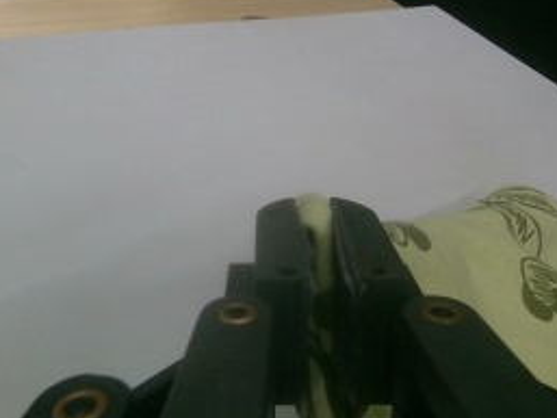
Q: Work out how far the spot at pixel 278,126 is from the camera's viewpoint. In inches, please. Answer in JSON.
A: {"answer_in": 11.5}
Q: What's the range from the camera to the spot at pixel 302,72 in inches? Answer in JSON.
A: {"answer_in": 13.8}
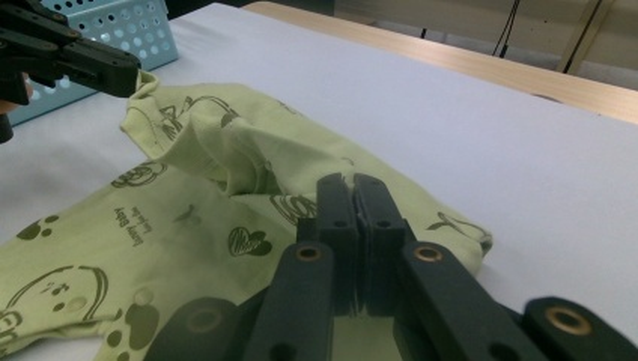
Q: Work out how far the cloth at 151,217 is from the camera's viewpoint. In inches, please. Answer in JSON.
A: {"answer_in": 9.2}
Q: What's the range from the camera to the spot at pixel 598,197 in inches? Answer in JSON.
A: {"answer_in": 8.7}
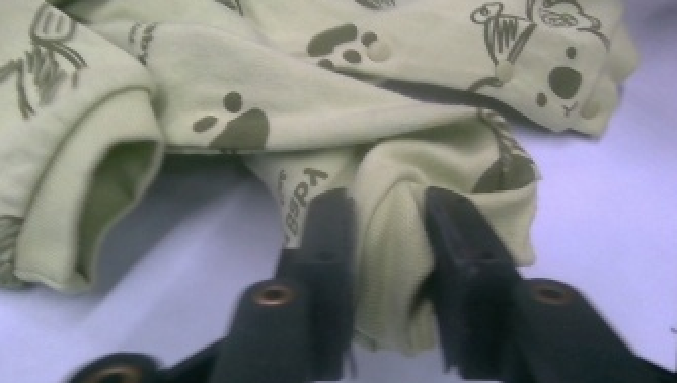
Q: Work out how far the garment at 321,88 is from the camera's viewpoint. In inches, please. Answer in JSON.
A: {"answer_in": 5.4}
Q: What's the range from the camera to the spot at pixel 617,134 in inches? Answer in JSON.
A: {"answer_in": 8.1}
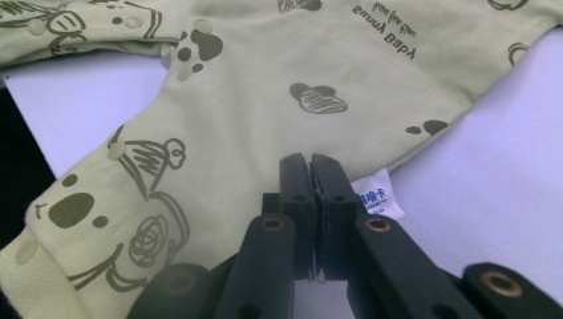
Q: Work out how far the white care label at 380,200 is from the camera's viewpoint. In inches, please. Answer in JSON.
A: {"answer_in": 4.2}
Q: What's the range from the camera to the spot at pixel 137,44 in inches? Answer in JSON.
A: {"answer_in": 7.1}
